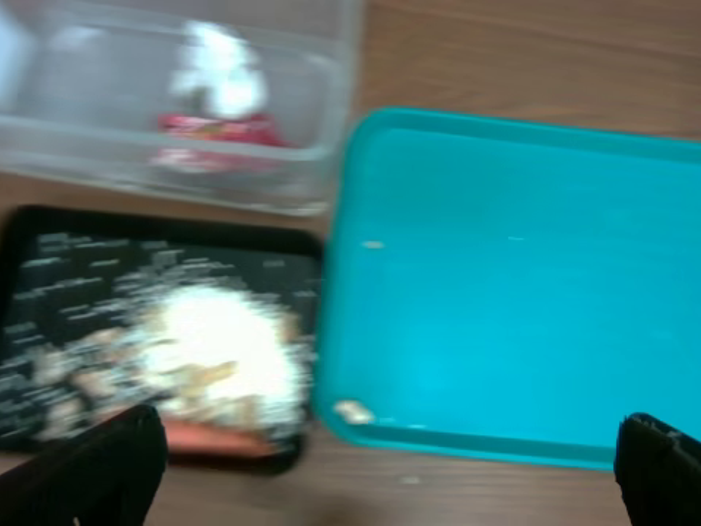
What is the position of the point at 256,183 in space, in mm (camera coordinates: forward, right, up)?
(404, -77, 66)

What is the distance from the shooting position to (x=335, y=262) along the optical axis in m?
0.412

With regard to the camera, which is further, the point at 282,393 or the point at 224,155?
the point at 282,393

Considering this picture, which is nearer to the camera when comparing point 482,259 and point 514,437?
point 514,437

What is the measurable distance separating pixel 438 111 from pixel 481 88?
0.208 ft

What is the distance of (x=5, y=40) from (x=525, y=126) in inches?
18.52

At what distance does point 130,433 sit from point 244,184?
0.341 m

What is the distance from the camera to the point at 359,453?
0.376 metres

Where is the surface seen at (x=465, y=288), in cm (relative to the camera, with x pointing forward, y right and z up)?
(40.8, 10.1, -2.2)

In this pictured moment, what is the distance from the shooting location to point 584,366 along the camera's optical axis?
0.386 m

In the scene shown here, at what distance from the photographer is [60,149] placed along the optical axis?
1.325 feet

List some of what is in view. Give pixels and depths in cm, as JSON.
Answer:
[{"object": "teal tray", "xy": [567, 292], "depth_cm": 40.4}, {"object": "beige scrap", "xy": [351, 414], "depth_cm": 37.7}]

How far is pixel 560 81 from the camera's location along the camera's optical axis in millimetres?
472

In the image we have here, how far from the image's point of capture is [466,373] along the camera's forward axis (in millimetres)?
388

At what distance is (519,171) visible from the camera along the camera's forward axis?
439 millimetres

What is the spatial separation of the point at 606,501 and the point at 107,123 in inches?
21.58

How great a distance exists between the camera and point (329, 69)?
1.558ft

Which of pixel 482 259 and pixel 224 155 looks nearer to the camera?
pixel 224 155
